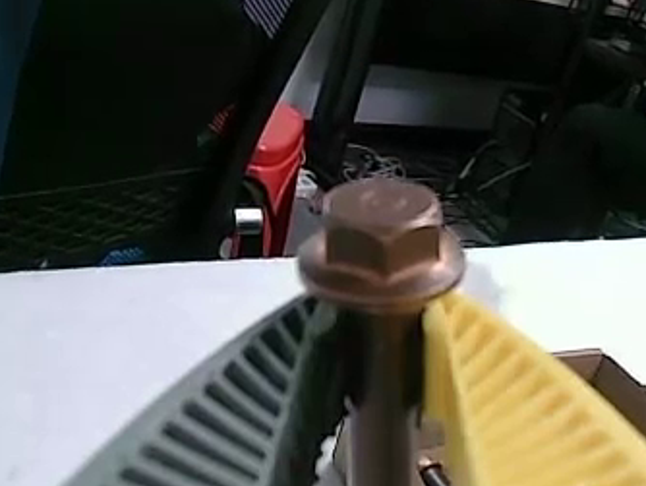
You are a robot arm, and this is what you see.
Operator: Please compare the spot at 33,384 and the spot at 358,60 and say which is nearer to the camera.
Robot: spot at 33,384
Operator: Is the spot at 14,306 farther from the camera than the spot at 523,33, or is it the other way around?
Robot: spot at 523,33
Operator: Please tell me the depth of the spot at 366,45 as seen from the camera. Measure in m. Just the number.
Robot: 1.77
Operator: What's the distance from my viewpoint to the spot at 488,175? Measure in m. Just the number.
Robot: 1.99
